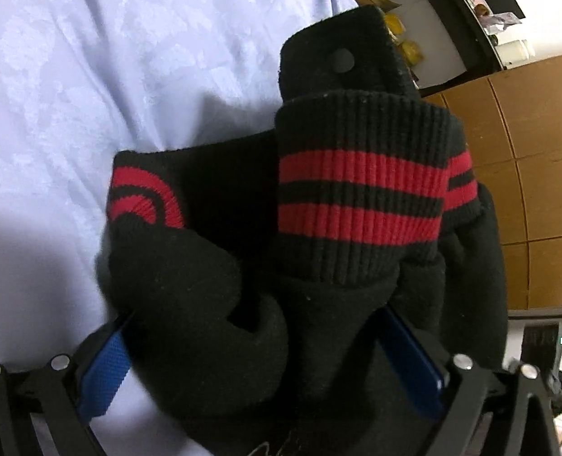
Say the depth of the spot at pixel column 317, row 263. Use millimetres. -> 90 millimeters
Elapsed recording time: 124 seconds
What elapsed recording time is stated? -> The stated elapsed recording time is 124 seconds.
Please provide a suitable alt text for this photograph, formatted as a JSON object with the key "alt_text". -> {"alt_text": "A crumpled black garment on a light cloth, seen from a camera above gripper fingers."}
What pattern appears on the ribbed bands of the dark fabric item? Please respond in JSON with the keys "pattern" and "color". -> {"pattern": "stripes", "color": "red"}
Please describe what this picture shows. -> The picture shows a bundled black garment with ribbed, banded trim lying on a pale, wrinkled cloth, with parts of a gripper visible near the bottom of the frame.
